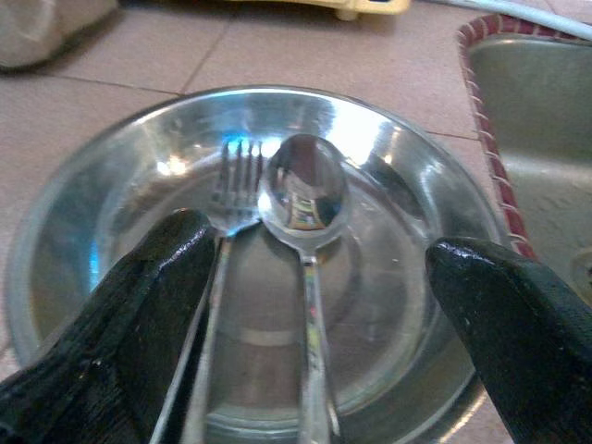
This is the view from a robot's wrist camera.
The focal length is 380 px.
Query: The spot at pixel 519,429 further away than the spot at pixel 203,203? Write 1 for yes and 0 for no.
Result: 0
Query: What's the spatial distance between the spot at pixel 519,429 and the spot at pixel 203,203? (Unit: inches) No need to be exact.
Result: Around 5 inches.
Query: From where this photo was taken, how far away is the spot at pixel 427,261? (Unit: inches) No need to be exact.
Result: Close to 4 inches.
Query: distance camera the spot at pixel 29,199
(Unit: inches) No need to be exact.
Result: 7 inches or so.
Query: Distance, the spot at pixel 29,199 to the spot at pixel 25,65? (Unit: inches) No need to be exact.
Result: Roughly 4 inches in a straight line.
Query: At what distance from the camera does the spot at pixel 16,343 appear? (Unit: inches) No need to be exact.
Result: The spot at pixel 16,343 sits about 4 inches away.
